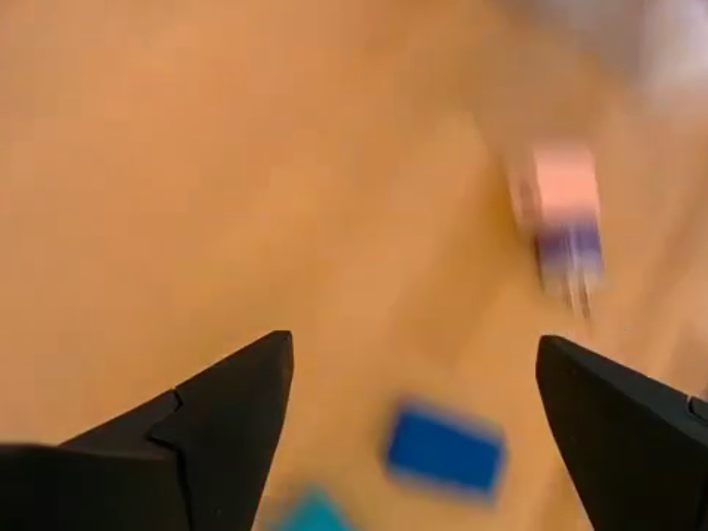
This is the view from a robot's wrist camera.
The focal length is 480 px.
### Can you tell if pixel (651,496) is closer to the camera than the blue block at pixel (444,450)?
yes

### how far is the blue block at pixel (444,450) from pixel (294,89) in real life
21.2 cm

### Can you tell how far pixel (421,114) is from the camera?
28.5 cm

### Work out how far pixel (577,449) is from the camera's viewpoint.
8.7 cm

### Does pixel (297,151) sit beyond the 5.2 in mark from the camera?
yes

